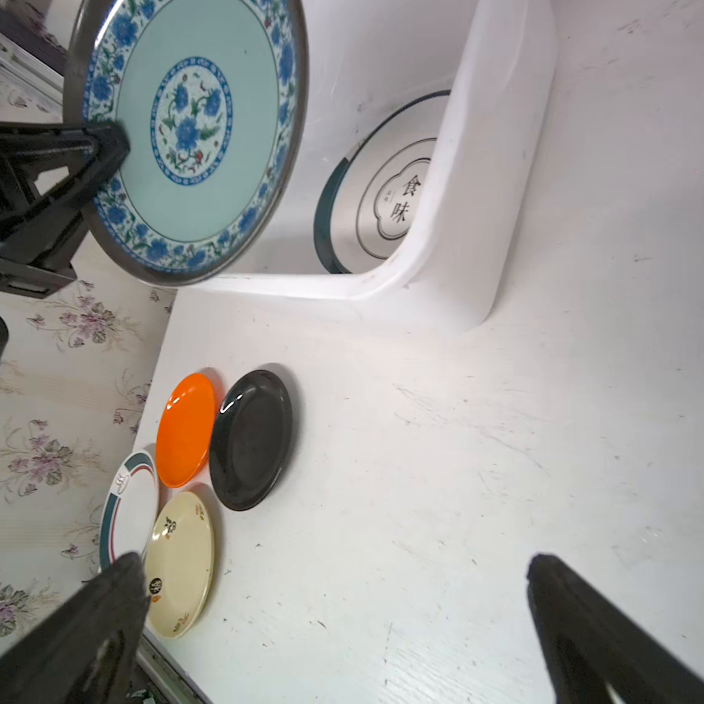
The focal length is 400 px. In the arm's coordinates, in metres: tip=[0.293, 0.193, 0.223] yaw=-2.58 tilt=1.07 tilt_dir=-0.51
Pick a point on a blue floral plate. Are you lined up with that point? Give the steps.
Blue floral plate: at (190, 69)
Spot straight below the gripper: (563, 554)
Error right in the picture ≈ -0.072 m
Error up in the picture ≈ 0.216 m
Picture right, in the arm's axes = (cos(yaw), sin(yaw)) = (cos(-2.58), sin(-2.58)) = (-0.846, -0.533)
Picture up, in the arm's axes = (-sin(yaw), cos(yaw)) = (0.533, -0.846)
Move = error right × picture right + error up × picture up = -0.072 × (-0.846, -0.533) + 0.216 × (0.533, -0.846) = (0.176, -0.144) m
New position = tip + move = (0.293, 0.193) + (0.176, -0.144) = (0.469, 0.049) m
Distance to move = √(0.176² + (-0.144)²) = 0.227 m
Lined up (within 0.02 m)? 0.227 ≥ 0.02, so no
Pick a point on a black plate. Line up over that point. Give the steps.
Black plate: at (253, 429)
Spot straight below the gripper: (563, 554)
Error right in the picture ≈ -0.309 m
Error up in the picture ≈ 0.119 m
Picture right, in the arm's axes = (cos(yaw), sin(yaw)) = (cos(-2.58), sin(-2.58)) = (-0.846, -0.533)
Picture up, in the arm's axes = (-sin(yaw), cos(yaw)) = (0.533, -0.846)
Move = error right × picture right + error up × picture up = -0.309 × (-0.846, -0.533) + 0.119 × (0.533, -0.846) = (0.325, 0.064) m
New position = tip + move = (0.293, 0.193) + (0.325, 0.064) = (0.618, 0.257) m
Distance to move = √(0.325² + 0.064²) = 0.331 m
Lined up before the move (within 0.02 m)? 0.331 ≥ 0.02, so no
